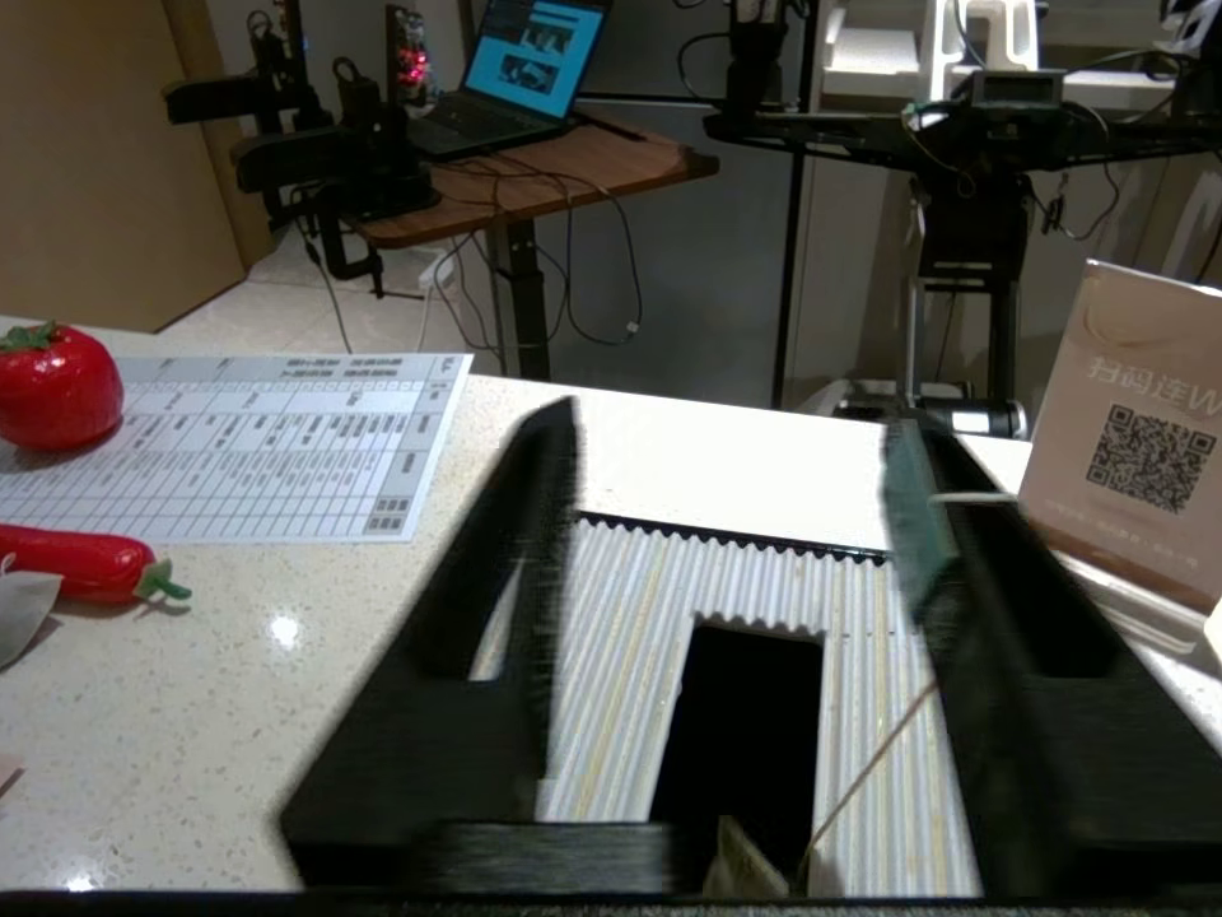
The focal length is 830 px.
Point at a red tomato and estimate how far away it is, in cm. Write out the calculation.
Location: (42, 371)
Edge pixels: (35, 328), (53, 450)
Apparent size = sqrt((53 - 35)**2 + (450 - 328)**2) = 123 px
Physical size ~ 7.3 cm
Distance = focal length * physical size / apparent size = 830 * 7.3 / 123 = 49.3 cm
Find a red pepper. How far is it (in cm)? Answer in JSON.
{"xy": [110, 568], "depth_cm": 38.7}
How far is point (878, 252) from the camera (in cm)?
169.8
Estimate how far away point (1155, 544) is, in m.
0.39
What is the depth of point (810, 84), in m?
1.56
